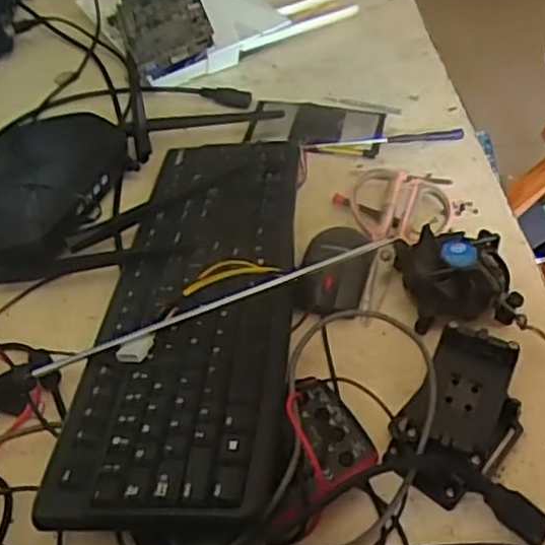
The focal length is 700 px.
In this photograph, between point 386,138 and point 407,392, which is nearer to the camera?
point 407,392

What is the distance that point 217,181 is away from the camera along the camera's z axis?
0.656m

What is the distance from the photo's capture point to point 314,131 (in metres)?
0.785

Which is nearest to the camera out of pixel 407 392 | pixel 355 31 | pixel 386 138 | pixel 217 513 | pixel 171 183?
pixel 217 513

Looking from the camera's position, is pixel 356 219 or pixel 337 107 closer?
pixel 356 219

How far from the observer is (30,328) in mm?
580

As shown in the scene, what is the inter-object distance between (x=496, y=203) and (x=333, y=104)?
0.216m

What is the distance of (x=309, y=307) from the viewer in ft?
2.000

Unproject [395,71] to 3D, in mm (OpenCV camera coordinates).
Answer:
(151, -247, 848)

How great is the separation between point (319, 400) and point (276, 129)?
34.5cm

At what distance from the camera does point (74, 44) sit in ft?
2.629

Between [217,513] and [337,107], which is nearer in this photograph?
[217,513]

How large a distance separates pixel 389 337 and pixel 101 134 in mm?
343

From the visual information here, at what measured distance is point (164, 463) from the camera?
445 millimetres

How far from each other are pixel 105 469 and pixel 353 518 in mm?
175

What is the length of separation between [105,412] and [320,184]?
35.2cm

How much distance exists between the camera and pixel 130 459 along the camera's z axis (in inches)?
17.57

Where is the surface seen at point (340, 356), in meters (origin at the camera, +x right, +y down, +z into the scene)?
(0.056, 0.070, 0.576)

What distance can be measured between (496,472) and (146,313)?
0.287 m

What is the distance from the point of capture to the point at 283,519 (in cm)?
45.2

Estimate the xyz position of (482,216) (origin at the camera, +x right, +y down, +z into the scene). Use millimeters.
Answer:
(211, -56, 696)

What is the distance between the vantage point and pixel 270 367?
0.497 meters

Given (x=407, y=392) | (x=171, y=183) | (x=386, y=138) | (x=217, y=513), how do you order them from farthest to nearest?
(x=386, y=138), (x=171, y=183), (x=407, y=392), (x=217, y=513)
